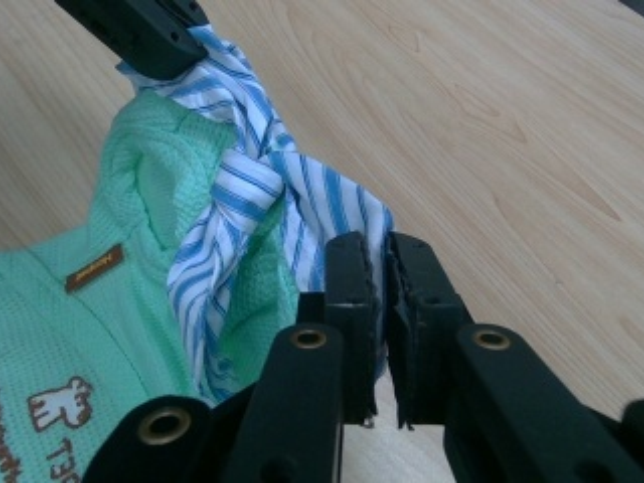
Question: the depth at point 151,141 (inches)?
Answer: 5.6 inches or so.

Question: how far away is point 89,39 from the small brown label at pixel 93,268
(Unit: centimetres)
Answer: Best guess: 16.9 centimetres.

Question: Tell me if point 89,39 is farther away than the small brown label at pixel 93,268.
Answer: Yes.

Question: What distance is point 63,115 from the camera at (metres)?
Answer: The depth is 0.260 metres.

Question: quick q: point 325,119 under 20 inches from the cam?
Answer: Yes.

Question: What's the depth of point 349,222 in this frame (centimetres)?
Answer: Around 9.5 centimetres.

